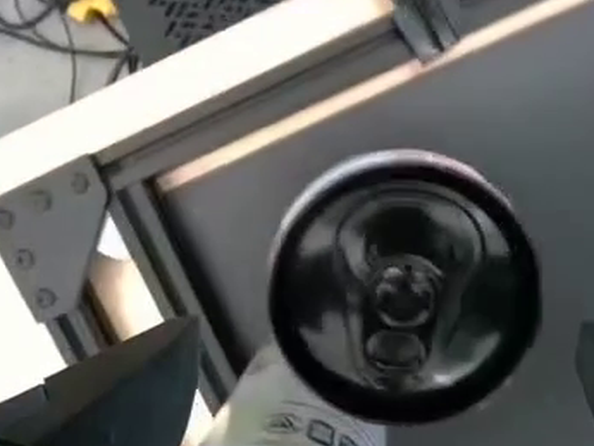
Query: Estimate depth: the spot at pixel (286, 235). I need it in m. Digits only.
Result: 0.113
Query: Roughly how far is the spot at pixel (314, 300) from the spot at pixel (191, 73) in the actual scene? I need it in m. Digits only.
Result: 0.170
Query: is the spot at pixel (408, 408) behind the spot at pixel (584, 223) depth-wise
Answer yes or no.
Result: No.
